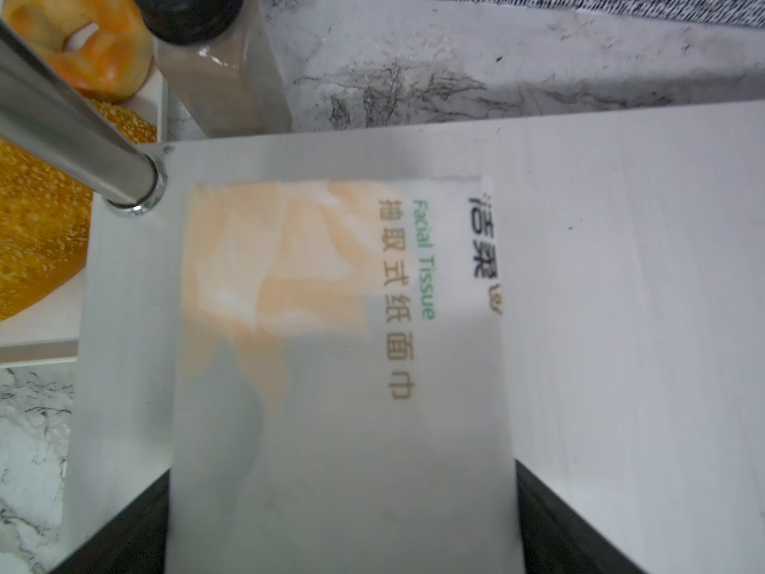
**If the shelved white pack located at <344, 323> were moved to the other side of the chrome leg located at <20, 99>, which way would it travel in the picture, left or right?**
Left

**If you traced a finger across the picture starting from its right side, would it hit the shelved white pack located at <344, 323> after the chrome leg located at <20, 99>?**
No

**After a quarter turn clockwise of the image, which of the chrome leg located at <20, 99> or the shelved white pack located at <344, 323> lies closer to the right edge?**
The chrome leg

